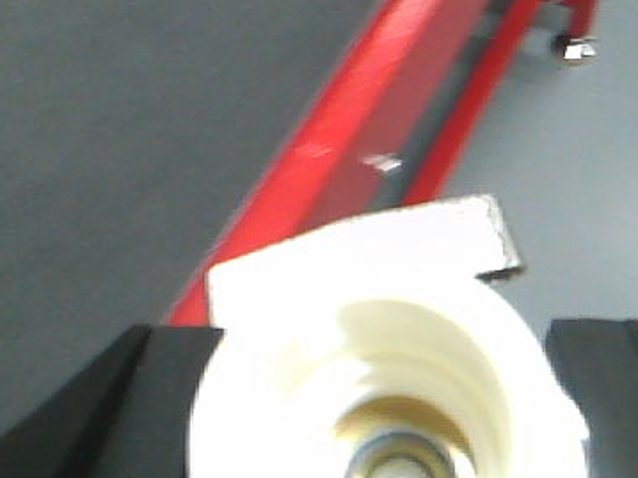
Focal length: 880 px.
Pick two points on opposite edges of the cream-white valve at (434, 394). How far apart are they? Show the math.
Actual size ≈ 4.0 cm
Opposite edges: (198, 394), (566, 394)
Size in the image = 566 − 198 = 368 px
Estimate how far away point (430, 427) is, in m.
0.110
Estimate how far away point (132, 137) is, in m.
0.524
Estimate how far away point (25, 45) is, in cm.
57.6
